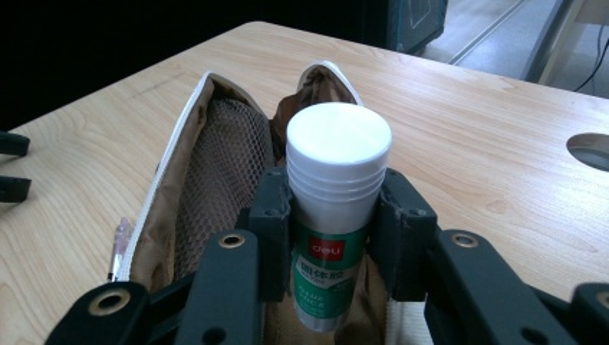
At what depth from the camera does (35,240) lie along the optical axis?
26.0cm

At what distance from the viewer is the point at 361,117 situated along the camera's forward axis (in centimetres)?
8.6

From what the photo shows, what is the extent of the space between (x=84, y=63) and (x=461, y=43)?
1804 mm

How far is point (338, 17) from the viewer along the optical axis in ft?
4.156

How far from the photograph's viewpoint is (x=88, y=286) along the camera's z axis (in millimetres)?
222

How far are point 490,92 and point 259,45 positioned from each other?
341 millimetres

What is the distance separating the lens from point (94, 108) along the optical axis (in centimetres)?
41.7

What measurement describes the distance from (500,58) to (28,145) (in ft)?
6.257

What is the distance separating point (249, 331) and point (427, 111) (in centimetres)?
31.5

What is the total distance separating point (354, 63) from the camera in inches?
16.31

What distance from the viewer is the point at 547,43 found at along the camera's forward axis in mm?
1262

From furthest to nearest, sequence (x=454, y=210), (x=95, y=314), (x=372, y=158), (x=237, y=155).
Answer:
(x=454, y=210), (x=237, y=155), (x=372, y=158), (x=95, y=314)

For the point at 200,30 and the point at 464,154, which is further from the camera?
the point at 200,30

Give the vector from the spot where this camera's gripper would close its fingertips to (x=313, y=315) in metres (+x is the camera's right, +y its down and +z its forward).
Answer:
(-0.005, 0.049, 0.007)

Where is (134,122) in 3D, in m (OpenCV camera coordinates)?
(-0.205, -0.060, 0.377)

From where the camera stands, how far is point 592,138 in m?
0.270

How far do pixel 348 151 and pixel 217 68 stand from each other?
433 mm

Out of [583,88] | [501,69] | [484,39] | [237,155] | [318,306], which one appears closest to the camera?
[318,306]

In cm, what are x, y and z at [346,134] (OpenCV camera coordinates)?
(1.1, -1.0, 8.0)

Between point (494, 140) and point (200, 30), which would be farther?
point (200, 30)

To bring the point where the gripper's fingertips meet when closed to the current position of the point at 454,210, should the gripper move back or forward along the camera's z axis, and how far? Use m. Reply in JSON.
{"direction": "forward", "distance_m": 0.117}

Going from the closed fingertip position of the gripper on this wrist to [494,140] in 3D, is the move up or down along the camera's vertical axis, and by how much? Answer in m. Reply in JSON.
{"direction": "up", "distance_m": 0.035}

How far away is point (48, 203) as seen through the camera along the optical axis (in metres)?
0.292

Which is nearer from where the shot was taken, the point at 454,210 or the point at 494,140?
the point at 454,210

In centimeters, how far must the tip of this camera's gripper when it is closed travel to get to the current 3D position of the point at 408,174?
16.7

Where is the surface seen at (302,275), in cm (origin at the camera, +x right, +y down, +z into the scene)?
(0.0, 3.4, 10.4)
